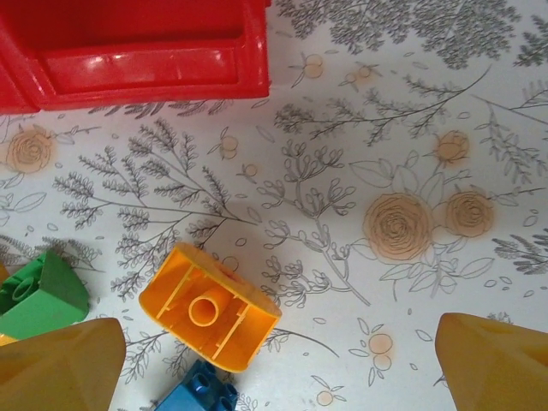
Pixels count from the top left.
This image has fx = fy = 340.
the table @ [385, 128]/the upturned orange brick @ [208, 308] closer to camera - the upturned orange brick
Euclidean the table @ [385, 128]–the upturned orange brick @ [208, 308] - 0.138 meters
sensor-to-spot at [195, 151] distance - 0.196 meters
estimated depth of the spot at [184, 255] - 0.151 meters
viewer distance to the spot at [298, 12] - 0.202 meters
